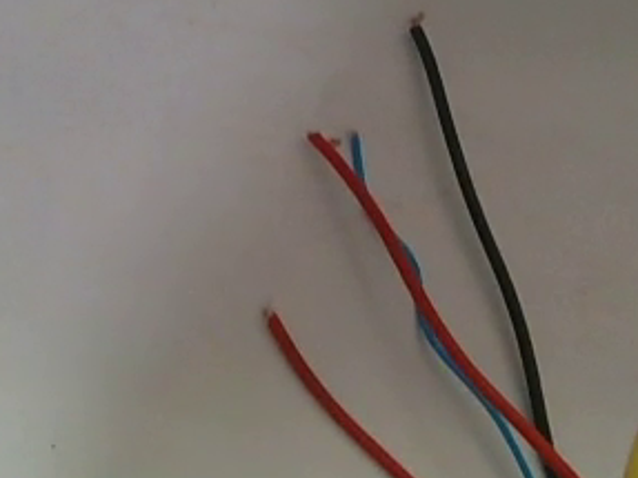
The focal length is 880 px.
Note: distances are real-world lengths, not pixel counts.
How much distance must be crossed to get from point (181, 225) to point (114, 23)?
0.054 m

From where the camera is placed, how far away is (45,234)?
20.1 cm

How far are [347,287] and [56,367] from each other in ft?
0.237

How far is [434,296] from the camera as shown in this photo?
22.6cm

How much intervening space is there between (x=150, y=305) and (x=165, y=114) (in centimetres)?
4.7

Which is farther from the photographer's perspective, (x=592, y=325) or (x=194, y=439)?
(x=592, y=325)

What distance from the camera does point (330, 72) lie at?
225 millimetres

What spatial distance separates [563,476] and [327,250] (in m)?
0.074

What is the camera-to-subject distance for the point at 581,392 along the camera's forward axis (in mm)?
233

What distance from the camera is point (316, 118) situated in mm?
223

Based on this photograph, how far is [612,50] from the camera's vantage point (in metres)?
0.248

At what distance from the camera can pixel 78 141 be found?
206 mm

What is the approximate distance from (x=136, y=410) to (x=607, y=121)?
0.144 meters

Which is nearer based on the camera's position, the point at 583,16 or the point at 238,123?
the point at 238,123

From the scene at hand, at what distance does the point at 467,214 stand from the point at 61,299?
0.104 m

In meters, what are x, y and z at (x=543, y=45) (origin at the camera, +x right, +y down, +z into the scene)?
(0.059, -0.052, 0.243)

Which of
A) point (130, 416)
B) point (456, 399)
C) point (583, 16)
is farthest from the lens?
point (583, 16)

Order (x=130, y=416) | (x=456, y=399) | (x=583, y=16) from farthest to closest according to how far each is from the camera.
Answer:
1. (x=583, y=16)
2. (x=456, y=399)
3. (x=130, y=416)

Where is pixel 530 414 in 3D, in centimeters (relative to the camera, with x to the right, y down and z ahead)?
(5.0, 4.2, 22.9)

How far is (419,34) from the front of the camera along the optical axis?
23.1cm

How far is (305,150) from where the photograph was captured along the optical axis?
22.1cm

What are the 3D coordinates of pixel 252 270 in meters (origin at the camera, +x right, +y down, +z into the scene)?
(-0.017, 0.007, 0.214)

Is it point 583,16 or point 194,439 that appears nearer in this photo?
point 194,439
